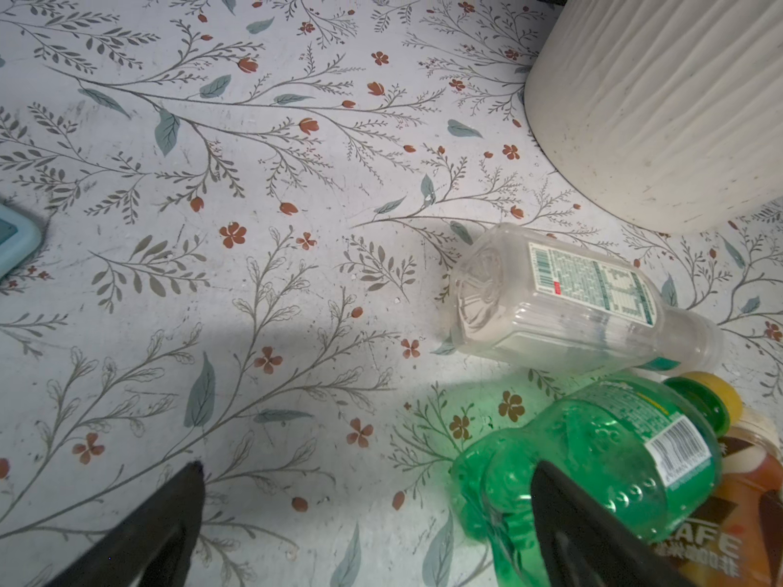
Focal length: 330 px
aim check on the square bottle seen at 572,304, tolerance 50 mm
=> No.
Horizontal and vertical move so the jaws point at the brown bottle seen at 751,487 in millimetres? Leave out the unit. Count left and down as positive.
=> -192, +66
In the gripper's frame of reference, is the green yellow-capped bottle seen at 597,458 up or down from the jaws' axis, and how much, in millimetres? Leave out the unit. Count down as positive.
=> +30
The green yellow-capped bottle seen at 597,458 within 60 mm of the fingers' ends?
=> No.
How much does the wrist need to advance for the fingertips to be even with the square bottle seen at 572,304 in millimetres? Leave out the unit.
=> 73
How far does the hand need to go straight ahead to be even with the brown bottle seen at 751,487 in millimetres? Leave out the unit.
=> 42
